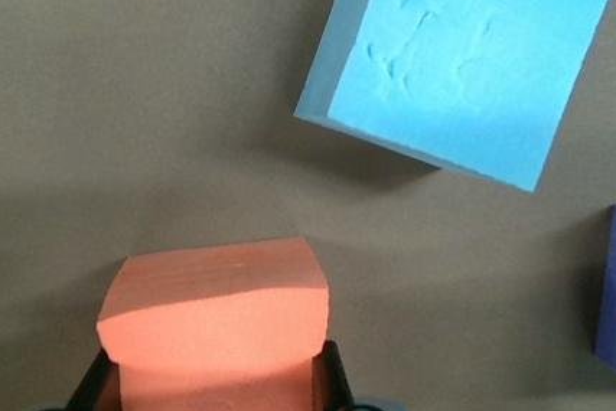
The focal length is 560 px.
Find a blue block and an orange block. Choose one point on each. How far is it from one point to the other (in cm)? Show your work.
Blue block: at (459, 32), depth ~ 14.1 cm
Orange block: at (212, 333), depth ~ 13.9 cm
Offset in the image plane ~ 9.8 cm
Depth offset = 14.1 - 13.9 = 0.2 cm
Distance = sqrt(offset in the image plane**2 + depth offset**2) = sqrt(9.8**2 + 0.2**2) = 9.8 cm
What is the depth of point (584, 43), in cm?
14.4
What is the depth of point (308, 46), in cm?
19.6
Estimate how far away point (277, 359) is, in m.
0.141
